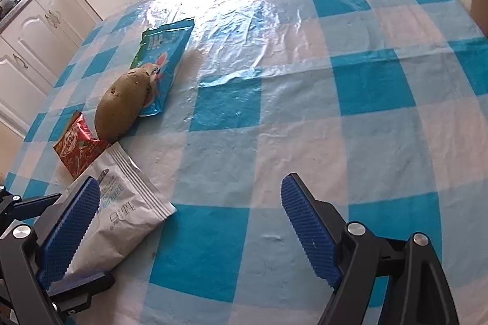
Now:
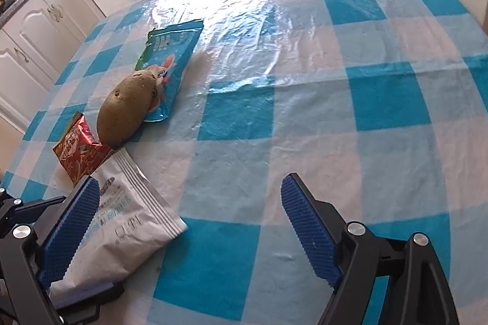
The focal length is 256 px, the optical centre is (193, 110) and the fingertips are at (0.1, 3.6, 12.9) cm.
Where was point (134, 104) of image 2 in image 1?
[130, 100]
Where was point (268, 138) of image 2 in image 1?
[255, 126]
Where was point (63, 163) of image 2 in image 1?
[63, 159]
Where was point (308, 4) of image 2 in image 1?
out of view
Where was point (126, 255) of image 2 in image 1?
[120, 239]
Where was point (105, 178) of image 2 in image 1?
[100, 170]
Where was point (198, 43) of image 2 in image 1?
[189, 41]
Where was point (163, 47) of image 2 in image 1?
[156, 46]
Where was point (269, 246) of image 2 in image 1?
[258, 228]
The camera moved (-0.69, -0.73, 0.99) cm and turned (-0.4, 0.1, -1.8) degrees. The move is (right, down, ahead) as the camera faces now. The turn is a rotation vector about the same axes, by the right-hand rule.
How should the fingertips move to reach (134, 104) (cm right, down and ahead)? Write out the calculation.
Same point in image 1: (130, 100)
Lens distortion: small
Without the rotation = (130, 100) rotated by (0.4, -0.1, 1.8) degrees = (130, 96)
Disparity in y = 96 - 104 = -8 px, too small to triangulate
Depth by eye ≈ 21.6 cm
Right of the camera = (x - centre x) * depth / focal length = (134 - 193) * 21.6 / 256 = -5.0 cm
Down from the camera = (y - centre y) * depth / focal length = (104 - 110) * 21.6 / 256 = -0.5 cm
Offset = (right, down, depth) - fingertips = (-5.0, -0.5, 21.6) - (0.1, 3.6, 12.9) = (-5.1, -4.1, 8.7) cm
Between the fingers? no
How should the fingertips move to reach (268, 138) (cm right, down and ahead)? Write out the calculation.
Same point in image 1: (255, 126)
Lens distortion: small
Without the rotation = (255, 126) rotated by (0.4, -0.1, 1.8) degrees = (254, 126)
Disparity in x = 254 - 268 = -14 px
Pixels from centre = 254 - 193 = 61 px
Depth = (focal length * move right - pixels from centre * move ahead) / disparity = (256 * (-0.69) - 61 * 0.99) / (-14) = (-176.64 - 60.39) / (-14) = -237.03 / (-14) = 16.9 cm
Right of the camera ≈ 5.2 cm
Down from the camera ≈ 1.9 cm
Offset = (right, down, depth) - fingertips = (5.2, 1.9, 16.9) - (0.1, 3.6, 12.9) = (5.1, -1.7, 4.0) cm
Between the fingers? no
